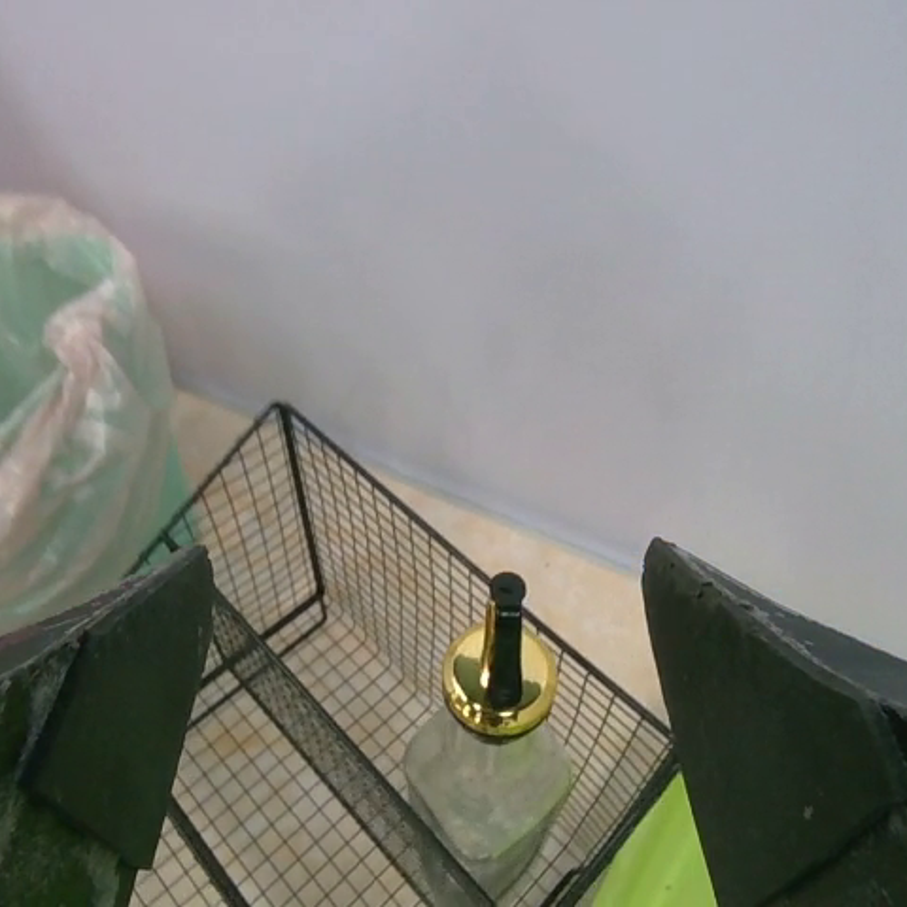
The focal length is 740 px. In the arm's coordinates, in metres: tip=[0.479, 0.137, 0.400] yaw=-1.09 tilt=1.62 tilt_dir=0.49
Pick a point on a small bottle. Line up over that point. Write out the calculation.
Small bottle: pixel (484, 766)
Where the gripper would land: (421, 839)
Error right in the picture ≈ 0.021 m
Error up in the picture ≈ 0.008 m
Picture right, in the arm's axes = (cos(yaw), sin(yaw)) = (cos(-1.09), sin(-1.09)) = (0.462, -0.887)
Picture up, in the arm's axes = (-sin(yaw), cos(yaw)) = (0.887, 0.462)
Move = error right * picture right + error up * picture up = 0.021 * (0.462, -0.887) + 0.008 * (0.887, 0.462) = (0.017, -0.015) m
Goal = tip + move = (0.479, 0.137) + (0.017, -0.015) = (0.496, 0.122) m
Distance to move = sqrt(0.017^2 + (-0.015)^2) = 0.023 m
Lined up already (within 0.02 m)? 0.023 >= 0.02, so no
